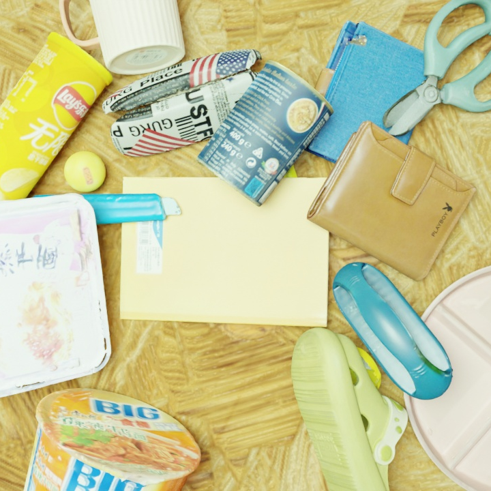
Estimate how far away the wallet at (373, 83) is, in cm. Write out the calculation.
Endpoints: (391, 36), (332, 162)
Physical size: about 13.5 cm
Size in pixels = sqrt((391 - 332)^2 + (162 - 36)^2) = 139 px
Focal length: about 630 px
Depth = focal length * physical size / size in pixels = 630 * 13.5 / 139 = 61.2 cm
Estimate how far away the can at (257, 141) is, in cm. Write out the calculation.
Endpoints: (305, 81), (226, 182)
Physical size: about 11.6 cm
Size in pixels = sqrt((305 - 226)^2 + (182 - 81)^2) = 128 px
Depth = focal length * physical size / size in pixels = 630 * 11.6 / 128 = 57.1 cm
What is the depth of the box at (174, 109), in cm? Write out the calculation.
Endpoints: (103, 107), (260, 55)
Physical size: about 16.2 cm
Size in pixels = sqrt((260 - 103)^2 + (107 - 55)^2) = 165 px
Depth = focal length * physical size / size in pixels = 630 * 16.2 / 165 = 61.9 cm
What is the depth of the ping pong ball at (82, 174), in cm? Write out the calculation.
Endpoints: (63, 171), (106, 171)
Physical size: about 4.2 cm
Size in pixels = 106 - 63 = 43 px
Depth = focal length * physical size / size in pixels = 630 * 4.2 / 43 = 61.5 cm
